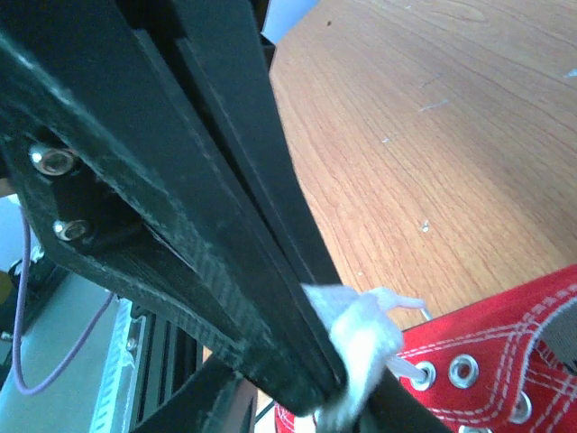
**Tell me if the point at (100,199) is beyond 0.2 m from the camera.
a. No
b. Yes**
a.

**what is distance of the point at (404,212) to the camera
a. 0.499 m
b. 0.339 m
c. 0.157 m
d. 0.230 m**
d.

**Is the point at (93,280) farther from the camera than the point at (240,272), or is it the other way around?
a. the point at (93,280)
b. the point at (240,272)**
a.

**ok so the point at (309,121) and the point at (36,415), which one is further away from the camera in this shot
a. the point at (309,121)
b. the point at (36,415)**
b.

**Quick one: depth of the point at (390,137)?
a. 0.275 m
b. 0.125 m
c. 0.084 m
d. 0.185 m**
a.

